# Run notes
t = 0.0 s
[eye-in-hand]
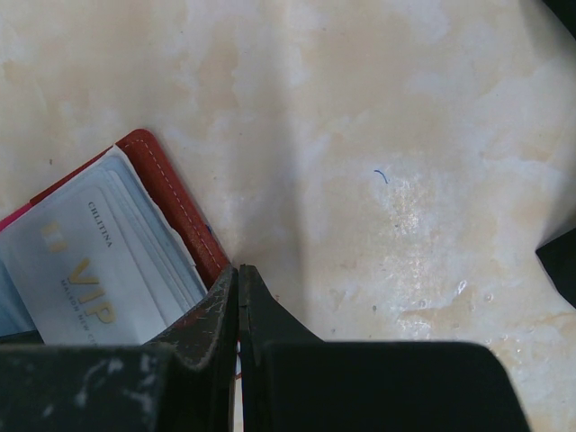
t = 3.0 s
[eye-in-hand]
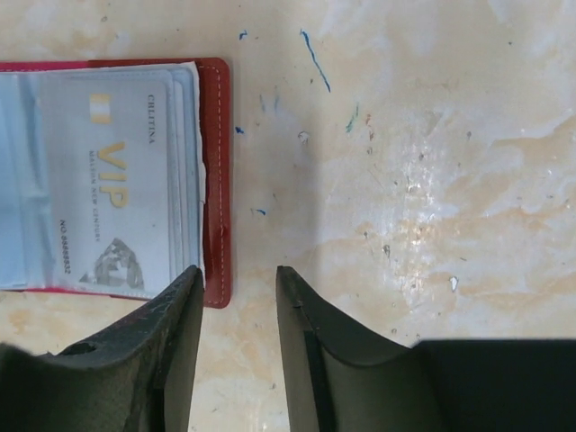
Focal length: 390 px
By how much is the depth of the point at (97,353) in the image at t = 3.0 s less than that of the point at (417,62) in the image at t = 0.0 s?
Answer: 7.3 centimeters
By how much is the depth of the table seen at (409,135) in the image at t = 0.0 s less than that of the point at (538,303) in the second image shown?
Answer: 2.2 centimeters
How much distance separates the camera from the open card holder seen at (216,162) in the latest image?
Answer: Roughly 15.5 centimeters
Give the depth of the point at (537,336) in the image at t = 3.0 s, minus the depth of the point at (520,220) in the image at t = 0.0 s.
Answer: 2.3 centimeters
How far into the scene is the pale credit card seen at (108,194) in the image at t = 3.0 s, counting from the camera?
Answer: Roughly 15.3 centimeters
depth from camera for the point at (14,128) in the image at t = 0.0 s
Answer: Roughly 14.8 centimeters
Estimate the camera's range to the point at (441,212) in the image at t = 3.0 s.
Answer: Roughly 15.8 centimeters
